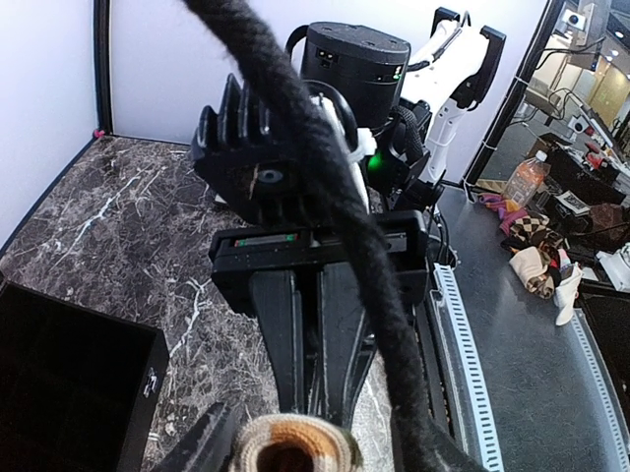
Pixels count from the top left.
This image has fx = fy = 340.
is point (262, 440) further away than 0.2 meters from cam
No
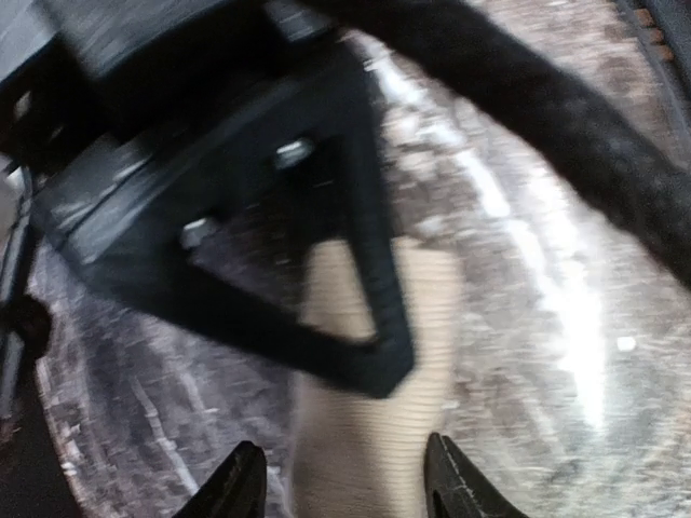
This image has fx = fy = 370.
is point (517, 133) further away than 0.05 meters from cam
Yes
